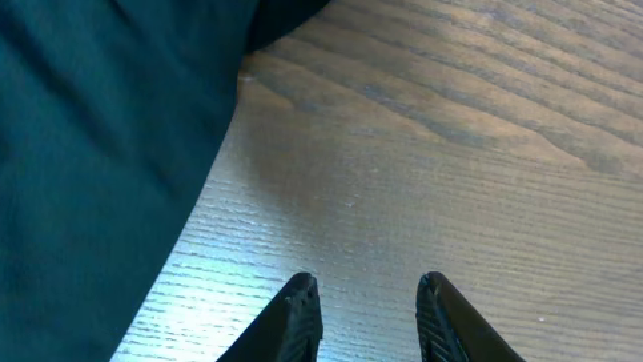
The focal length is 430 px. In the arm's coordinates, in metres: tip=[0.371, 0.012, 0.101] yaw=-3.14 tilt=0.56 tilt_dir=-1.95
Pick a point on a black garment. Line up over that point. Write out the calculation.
Black garment: pixel (107, 7)
Spot straight below the gripper: (312, 227)
Gap right in the picture ≈ -0.083 m
Gap up in the picture ≈ 0.088 m
Picture right, in the arm's axes = (cos(yaw), sin(yaw)) = (cos(-3.14), sin(-3.14)) = (-1.000, -0.002)
Picture up, in the arm's axes = (-sin(yaw), cos(yaw)) = (0.002, -1.000)
Move = gap right · picture right + gap up · picture up = -0.083 · (-1.000, -0.002) + 0.088 · (0.002, -1.000) = (0.083, -0.088) m
Target = tip + move = (0.371, 0.012) + (0.083, -0.088) = (0.454, -0.076) m
Length of the move = √(0.083² + (-0.088)²) = 0.121 m
Lined up already (within 0.02 m)? 0.121 ≥ 0.02, so no
